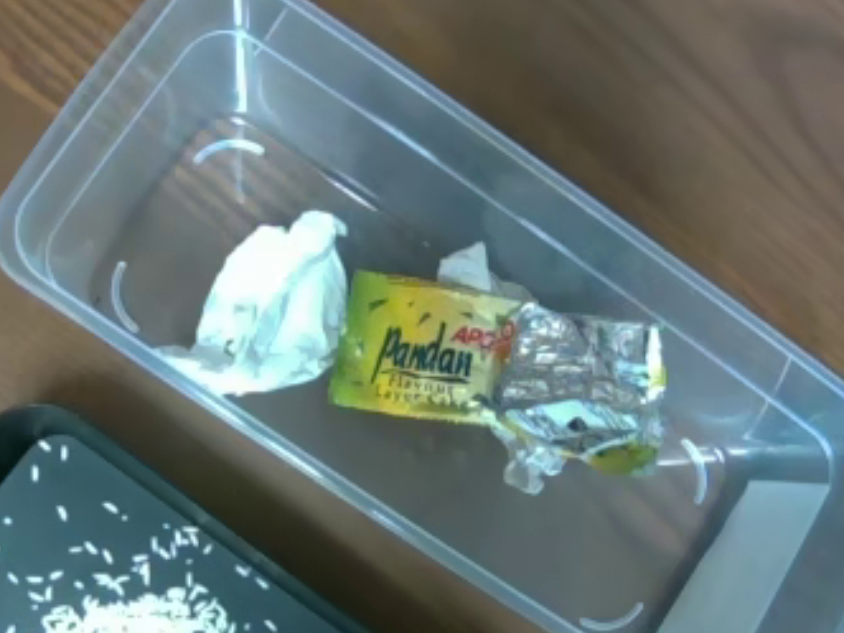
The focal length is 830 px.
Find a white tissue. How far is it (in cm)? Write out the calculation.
Position in the image: (273, 308)
Opposite edges: (222, 268), (334, 349)
Span in pixels = √((334 − 222)² + (349 − 268)²) = 138 px
Physical span ≈ 5.5 cm
Depth = focal length × physical span / span in pixels = 830 × 5.5 / 138 = 33.1 cm
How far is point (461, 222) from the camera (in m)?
0.341
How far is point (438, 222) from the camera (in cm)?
35.4
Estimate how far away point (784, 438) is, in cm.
34.4
